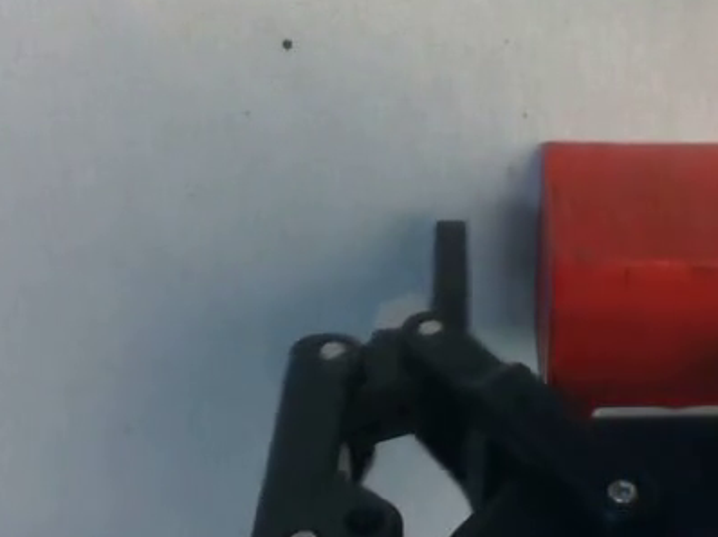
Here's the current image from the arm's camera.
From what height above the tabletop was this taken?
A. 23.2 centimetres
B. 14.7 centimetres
A.
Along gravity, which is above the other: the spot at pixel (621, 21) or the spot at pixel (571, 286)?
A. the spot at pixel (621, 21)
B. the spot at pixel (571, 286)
B.
